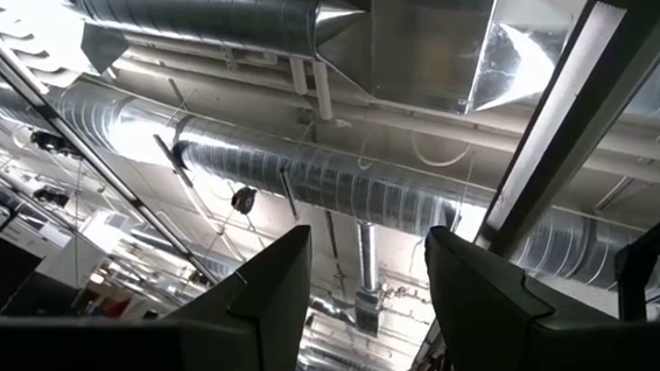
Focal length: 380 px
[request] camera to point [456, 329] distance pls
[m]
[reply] Around 0.084 meters.
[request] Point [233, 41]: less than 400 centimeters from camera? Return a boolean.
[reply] True
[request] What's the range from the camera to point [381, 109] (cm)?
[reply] Around 253.9 centimeters.
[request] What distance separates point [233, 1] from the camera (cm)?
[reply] Around 175.5 centimeters.
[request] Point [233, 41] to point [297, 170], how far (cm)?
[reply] Around 124.5 centimeters.
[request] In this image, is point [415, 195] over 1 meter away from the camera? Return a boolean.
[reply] True
